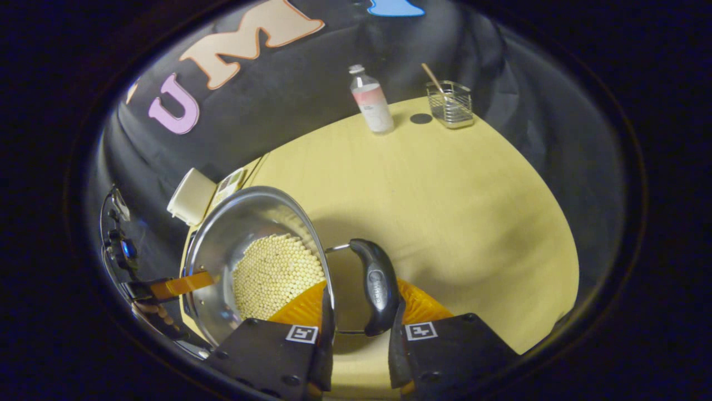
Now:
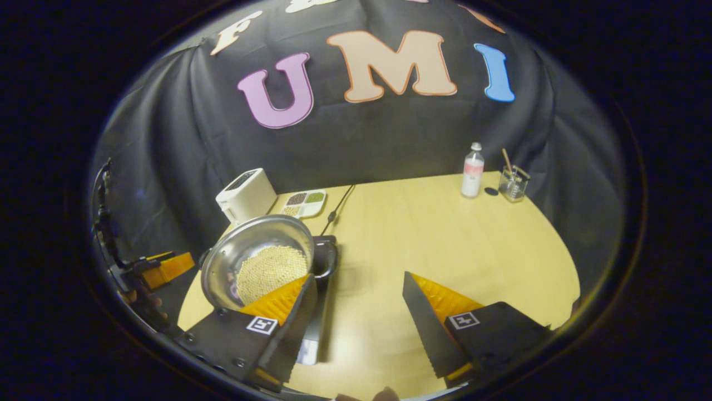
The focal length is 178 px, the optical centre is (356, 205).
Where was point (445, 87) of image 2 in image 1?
[306, 27]
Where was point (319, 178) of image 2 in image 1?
[239, 157]
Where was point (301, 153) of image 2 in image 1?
[213, 143]
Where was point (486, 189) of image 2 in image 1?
[413, 118]
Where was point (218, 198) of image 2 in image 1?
[168, 207]
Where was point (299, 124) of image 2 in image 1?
[199, 121]
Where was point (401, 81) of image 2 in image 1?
[252, 48]
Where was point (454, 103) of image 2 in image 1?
[328, 36]
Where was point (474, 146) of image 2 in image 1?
[352, 69]
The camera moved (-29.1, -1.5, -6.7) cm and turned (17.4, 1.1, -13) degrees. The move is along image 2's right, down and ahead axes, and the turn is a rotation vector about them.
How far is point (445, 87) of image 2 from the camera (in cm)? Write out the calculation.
Match in image 1: (306, 27)
Lens distortion: too large to triangulate
Estimated depth ~ 38.7 cm
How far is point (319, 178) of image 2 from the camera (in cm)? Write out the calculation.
Match in image 1: (239, 157)
Lens distortion: too large to triangulate
Estimated depth ~ 67.5 cm
